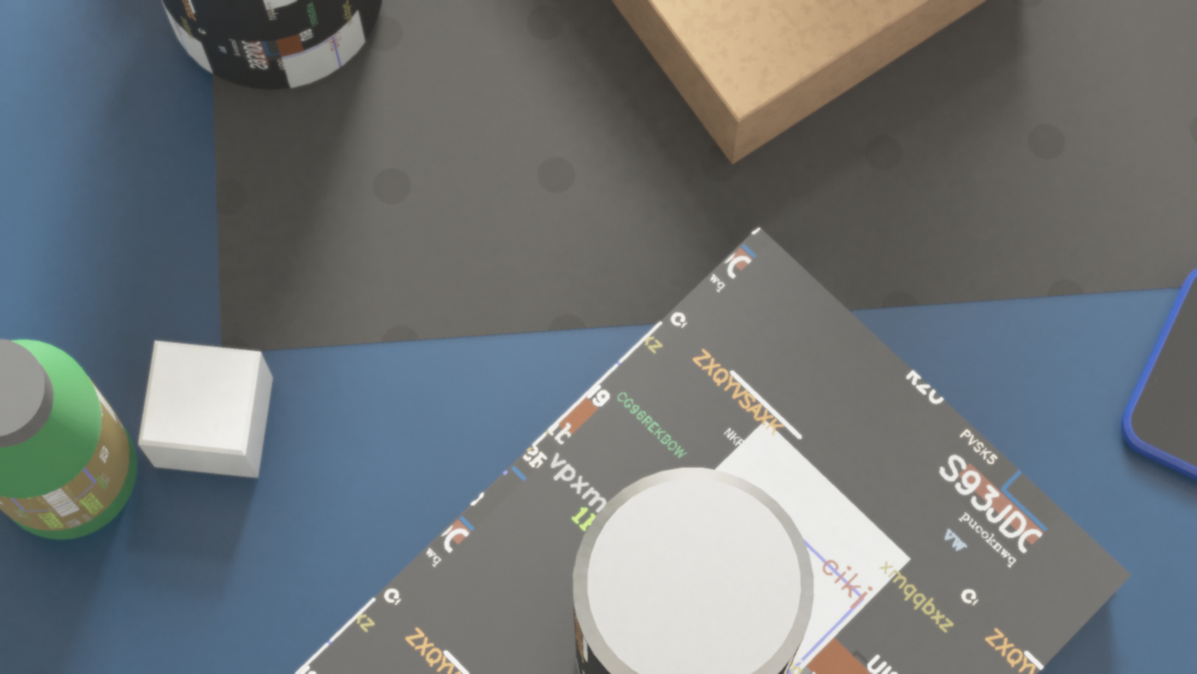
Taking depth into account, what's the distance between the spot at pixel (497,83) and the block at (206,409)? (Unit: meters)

0.159 metres

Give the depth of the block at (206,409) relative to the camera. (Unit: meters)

0.832 metres

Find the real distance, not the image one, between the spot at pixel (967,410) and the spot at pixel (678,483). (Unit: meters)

0.190 metres

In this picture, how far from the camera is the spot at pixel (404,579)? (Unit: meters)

0.825 metres

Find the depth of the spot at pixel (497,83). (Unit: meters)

0.900 metres

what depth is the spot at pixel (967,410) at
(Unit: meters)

0.868 metres

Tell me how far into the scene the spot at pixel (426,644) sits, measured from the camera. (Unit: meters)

0.819 metres

